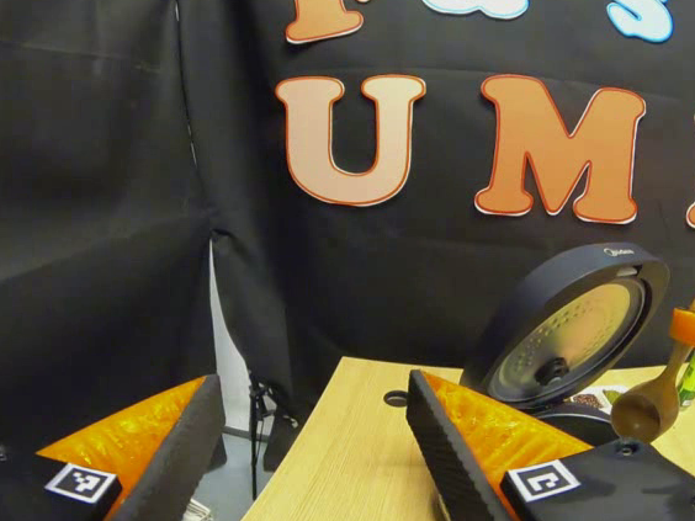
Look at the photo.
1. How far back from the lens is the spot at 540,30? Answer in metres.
0.616 m
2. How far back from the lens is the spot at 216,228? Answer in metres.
0.979 m
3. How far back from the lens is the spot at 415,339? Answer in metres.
0.947 m
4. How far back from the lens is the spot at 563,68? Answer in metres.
0.632 m
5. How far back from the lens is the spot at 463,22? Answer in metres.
0.652 m
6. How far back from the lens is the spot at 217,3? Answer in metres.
0.755 m
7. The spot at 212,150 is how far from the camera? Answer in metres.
0.892 m
